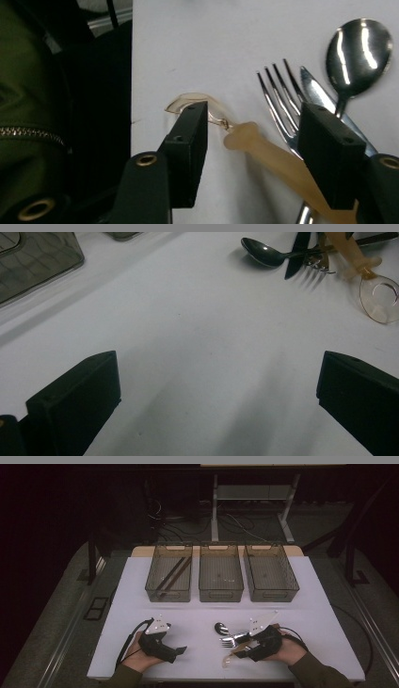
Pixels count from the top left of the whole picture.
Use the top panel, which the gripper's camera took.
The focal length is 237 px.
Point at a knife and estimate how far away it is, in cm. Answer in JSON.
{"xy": [319, 99], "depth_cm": 14.4}
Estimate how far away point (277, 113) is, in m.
0.144
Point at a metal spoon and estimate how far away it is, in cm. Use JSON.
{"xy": [357, 48], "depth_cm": 14.5}
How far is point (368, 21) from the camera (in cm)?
15.1
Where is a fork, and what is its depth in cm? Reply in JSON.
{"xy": [280, 102], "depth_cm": 14.7}
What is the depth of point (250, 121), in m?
0.142
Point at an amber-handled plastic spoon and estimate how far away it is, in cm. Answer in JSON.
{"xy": [272, 156], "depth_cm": 12.8}
